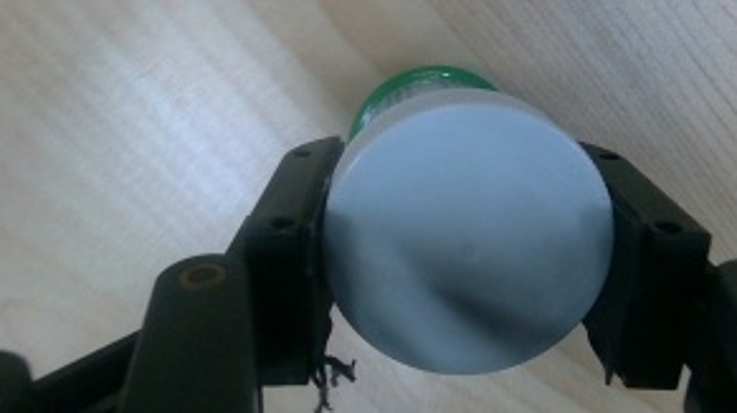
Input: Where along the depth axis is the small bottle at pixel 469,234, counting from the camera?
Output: The small bottle at pixel 469,234 sits about 0.08 m away.
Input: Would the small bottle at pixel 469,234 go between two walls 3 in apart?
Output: Yes
